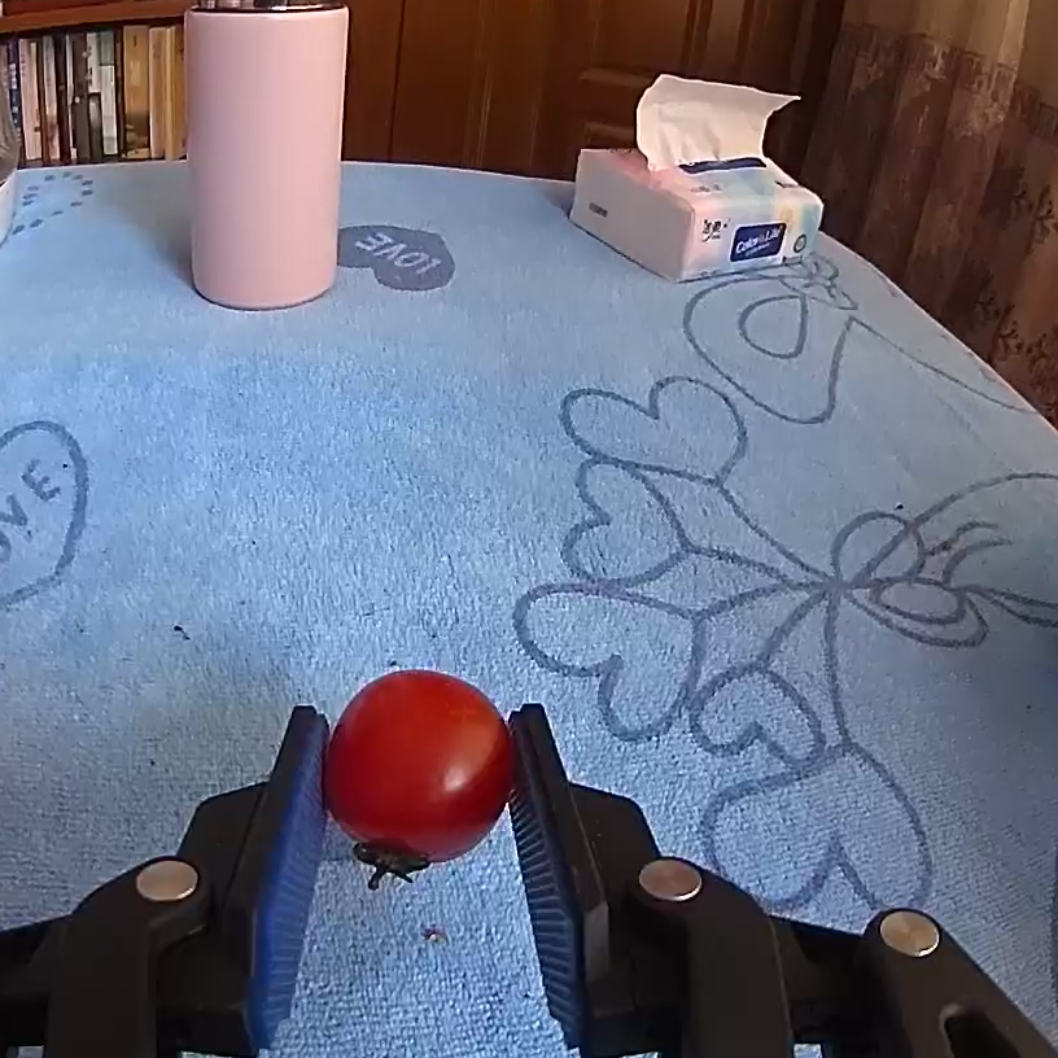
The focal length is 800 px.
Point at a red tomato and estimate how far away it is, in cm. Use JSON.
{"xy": [422, 748], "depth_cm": 10.7}
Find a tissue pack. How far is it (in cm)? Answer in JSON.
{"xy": [702, 217], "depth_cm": 35.8}
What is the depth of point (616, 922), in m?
0.075
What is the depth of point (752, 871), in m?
0.149
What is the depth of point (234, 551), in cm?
20.8
